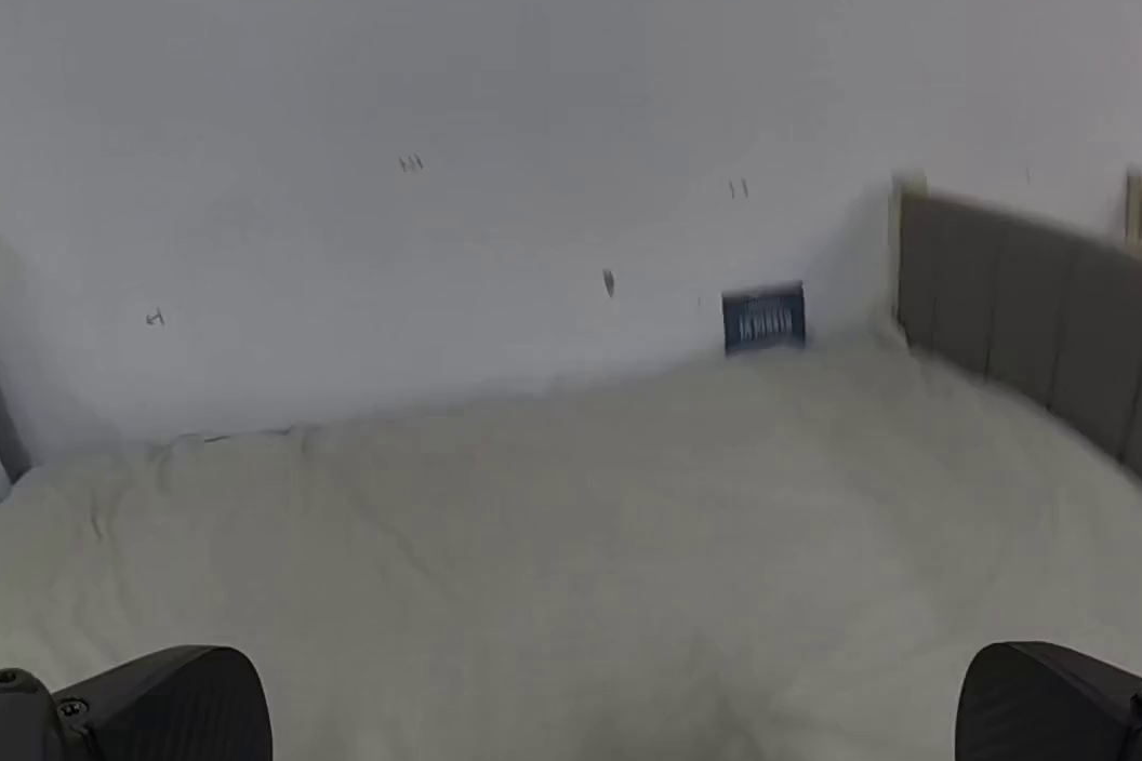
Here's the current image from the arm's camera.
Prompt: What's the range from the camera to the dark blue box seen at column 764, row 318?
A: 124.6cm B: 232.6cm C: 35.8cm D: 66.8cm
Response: A

